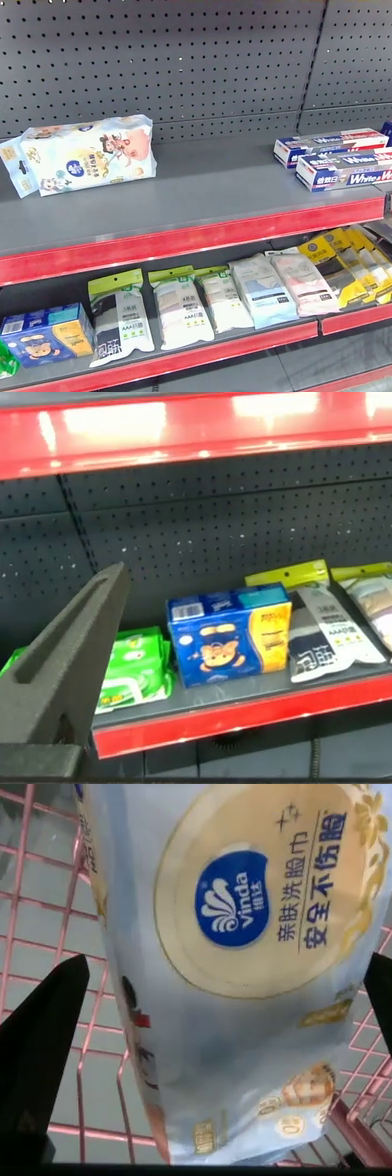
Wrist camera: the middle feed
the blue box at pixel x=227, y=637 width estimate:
0.155 m.
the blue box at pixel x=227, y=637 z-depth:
0.482 m.
